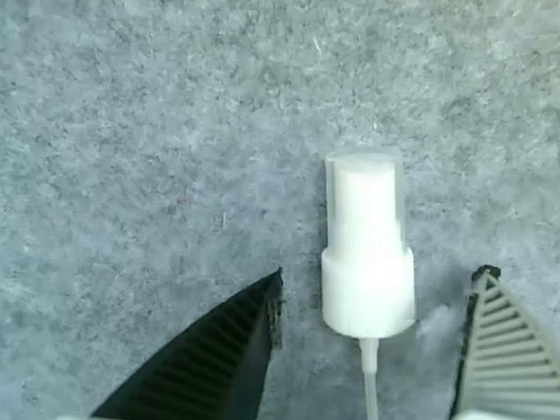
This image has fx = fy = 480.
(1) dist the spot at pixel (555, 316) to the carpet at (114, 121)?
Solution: Approx. 0.123 metres
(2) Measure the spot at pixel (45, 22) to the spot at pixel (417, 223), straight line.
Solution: Approx. 0.099 metres
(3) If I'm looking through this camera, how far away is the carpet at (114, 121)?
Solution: Approx. 0.118 metres
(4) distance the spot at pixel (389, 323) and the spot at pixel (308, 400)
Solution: Approx. 0.041 metres
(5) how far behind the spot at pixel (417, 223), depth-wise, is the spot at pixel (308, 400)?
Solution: Approx. 0.021 metres
